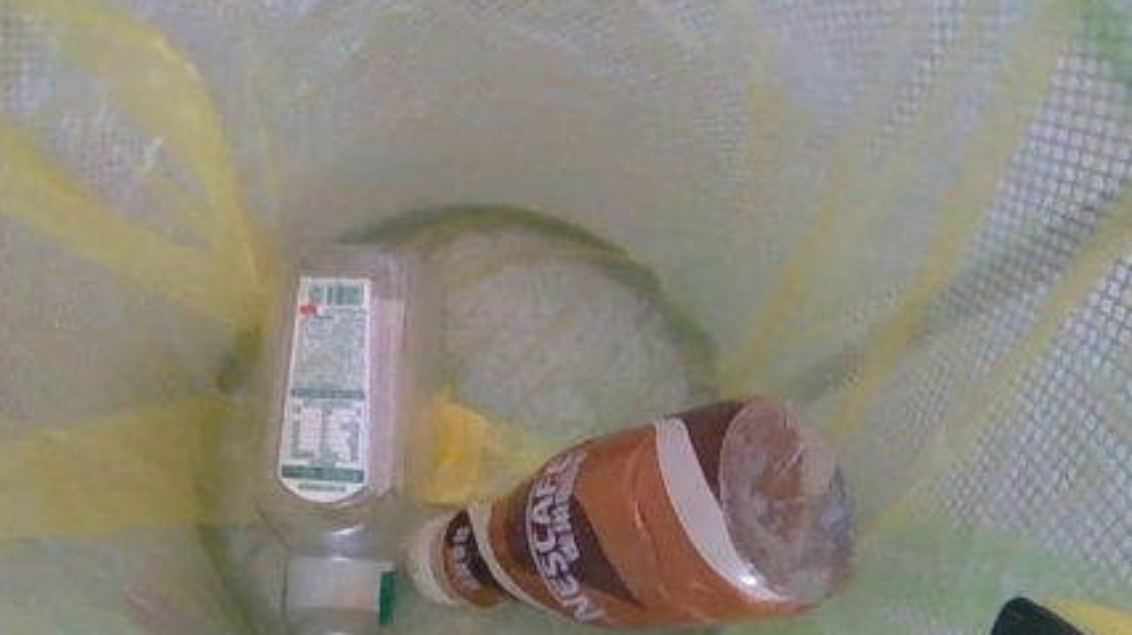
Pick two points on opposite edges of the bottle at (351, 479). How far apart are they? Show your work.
True size: about 4.8 cm
Endpoints: (266, 473), (404, 484)
Size in the image = sqrt((404 - 266)^2 + (484 - 473)^2) = 138 px
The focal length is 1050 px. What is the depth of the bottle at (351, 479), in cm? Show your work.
Distance = focal length * true size / size in the image = 1050 * 4.8 / 138 = 36.5 cm
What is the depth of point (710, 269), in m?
0.360
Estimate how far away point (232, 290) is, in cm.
37.2
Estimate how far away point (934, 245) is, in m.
0.231
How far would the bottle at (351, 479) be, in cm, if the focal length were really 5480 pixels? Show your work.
Distance = focal length * true size / size in the image = 5480 * 4.8 / 138 = 190.6 cm
